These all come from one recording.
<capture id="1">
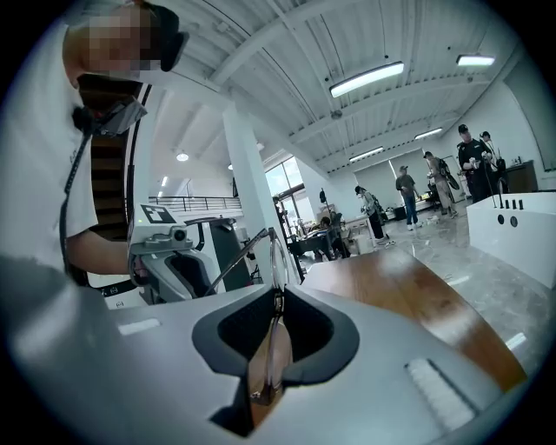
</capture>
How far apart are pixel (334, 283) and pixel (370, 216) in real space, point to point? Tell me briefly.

About 3.13 meters apart.

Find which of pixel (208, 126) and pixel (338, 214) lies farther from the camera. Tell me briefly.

Pixel (208, 126) is the more distant one.

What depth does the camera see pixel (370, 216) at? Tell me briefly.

2.93 meters.

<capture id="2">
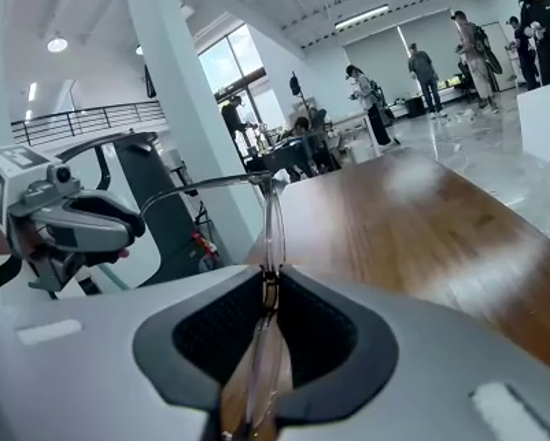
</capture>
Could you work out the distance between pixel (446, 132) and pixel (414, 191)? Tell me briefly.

3.42 meters or so.

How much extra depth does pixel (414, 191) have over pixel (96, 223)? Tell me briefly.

I'd say 0.35 meters.

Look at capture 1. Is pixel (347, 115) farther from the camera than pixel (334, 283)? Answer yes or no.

Yes

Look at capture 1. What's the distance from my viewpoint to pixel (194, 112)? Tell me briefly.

The camera is 2.77 meters from pixel (194, 112).

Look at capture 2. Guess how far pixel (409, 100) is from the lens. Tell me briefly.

Roughly 3.91 meters from the viewpoint.

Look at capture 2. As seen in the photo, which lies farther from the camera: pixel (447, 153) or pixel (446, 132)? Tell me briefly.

Pixel (446, 132) lies farther out.

